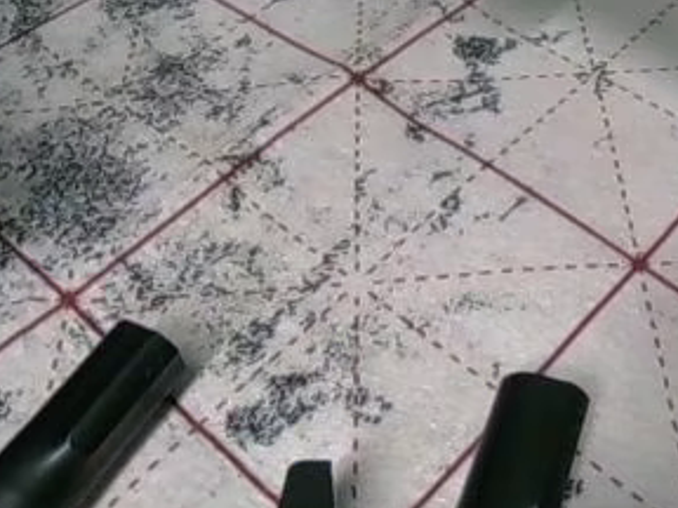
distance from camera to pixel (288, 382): 22 centimeters
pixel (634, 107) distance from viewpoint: 26 centimeters
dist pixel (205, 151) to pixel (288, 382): 8 centimeters
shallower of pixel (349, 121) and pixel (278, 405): Pixel (278, 405)
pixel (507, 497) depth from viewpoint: 18 centimeters
